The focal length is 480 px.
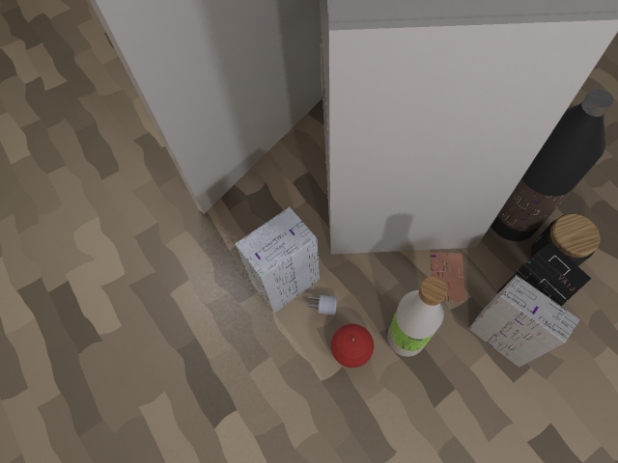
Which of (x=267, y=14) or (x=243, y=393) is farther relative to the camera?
(x=243, y=393)

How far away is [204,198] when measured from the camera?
0.835 m

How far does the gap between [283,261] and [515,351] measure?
0.366 meters

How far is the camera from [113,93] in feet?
3.278

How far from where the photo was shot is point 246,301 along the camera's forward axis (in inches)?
31.22

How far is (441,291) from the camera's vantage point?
54.5 cm

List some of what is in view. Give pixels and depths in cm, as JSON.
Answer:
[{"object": "jar", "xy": [570, 237], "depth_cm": 71.4}, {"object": "bottle", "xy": [556, 168], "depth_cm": 62.5}, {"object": "charger", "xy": [324, 304], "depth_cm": 75.3}]

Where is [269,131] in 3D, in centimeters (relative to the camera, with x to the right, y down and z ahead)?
(-7.0, -18.1, 88.0)

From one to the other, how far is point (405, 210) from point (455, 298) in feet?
0.633

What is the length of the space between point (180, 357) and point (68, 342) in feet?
0.590

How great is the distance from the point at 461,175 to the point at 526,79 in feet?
0.555

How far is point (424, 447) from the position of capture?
26.98 inches

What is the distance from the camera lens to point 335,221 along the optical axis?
0.713 m

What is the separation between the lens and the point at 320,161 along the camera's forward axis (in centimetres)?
90.6

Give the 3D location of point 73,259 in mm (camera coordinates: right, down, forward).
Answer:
(-397, 48, 840)

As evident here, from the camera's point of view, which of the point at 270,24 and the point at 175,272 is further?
the point at 175,272

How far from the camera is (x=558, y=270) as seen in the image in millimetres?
668
